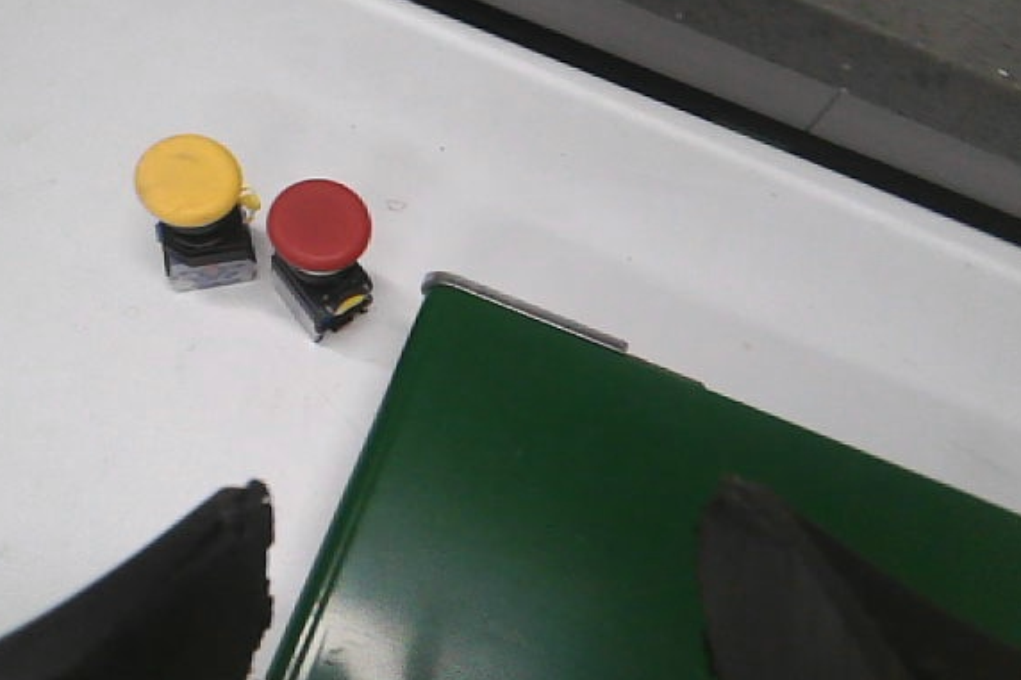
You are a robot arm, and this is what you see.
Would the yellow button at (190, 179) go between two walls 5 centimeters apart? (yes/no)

yes

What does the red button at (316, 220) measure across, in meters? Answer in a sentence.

The estimated width of the red button at (316, 220) is 0.038 meters.

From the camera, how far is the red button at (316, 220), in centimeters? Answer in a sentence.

In camera coordinates, the red button at (316, 220) has a depth of 32.4 centimeters.

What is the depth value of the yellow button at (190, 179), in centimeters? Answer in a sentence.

The distance from the camera to the yellow button at (190, 179) is 32.4 centimeters.

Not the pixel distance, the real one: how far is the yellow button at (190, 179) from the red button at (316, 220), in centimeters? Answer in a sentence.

The estimated distance from the red button at (316, 220) to the yellow button at (190, 179) is 4.9 centimeters.

